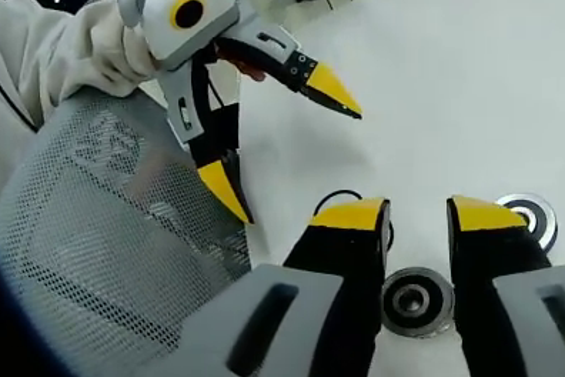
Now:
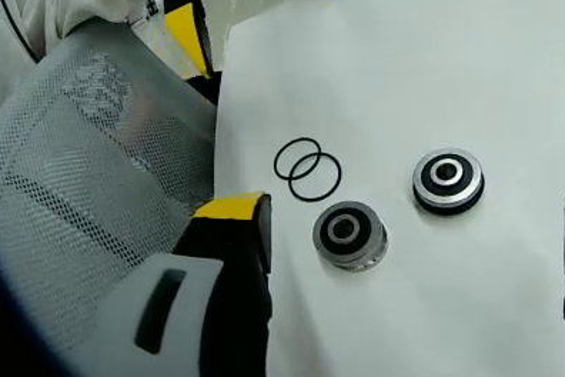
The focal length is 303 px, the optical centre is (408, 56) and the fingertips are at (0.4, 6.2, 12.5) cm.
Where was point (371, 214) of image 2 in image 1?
[441, 281]
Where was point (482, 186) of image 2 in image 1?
[556, 232]
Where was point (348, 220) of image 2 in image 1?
[415, 290]
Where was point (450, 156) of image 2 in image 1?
[519, 203]
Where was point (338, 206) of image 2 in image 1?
[400, 274]
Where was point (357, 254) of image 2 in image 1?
[429, 327]
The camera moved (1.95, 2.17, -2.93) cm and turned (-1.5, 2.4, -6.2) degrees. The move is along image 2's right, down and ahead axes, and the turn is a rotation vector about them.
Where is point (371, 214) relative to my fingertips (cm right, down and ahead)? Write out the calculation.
In image 1: (441, 281)
Lens distortion: too large to triangulate
Depth by eye ~ 15.5 cm
Right of the camera ~ -2.1 cm
Down from the camera ~ 9.0 cm
From the fingertips = (right, down, depth) - fingertips = (-2.1, 9.0, 15.5) - (0.4, 6.2, 12.5) = (-2.5, 2.8, 3.0) cm
Would closing now pinch that exact spot? no
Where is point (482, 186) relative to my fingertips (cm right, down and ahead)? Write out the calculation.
In image 1: (556, 232)
Lens distortion: too large to triangulate
Depth by eye ~ 16.6 cm
Right of the camera ~ 4.4 cm
Down from the camera ~ 7.8 cm
From the fingertips = (right, down, depth) - fingertips = (4.4, 7.8, 16.6) - (0.4, 6.2, 12.5) = (4.0, 1.6, 4.1) cm
Would closing now pinch that exact spot? no
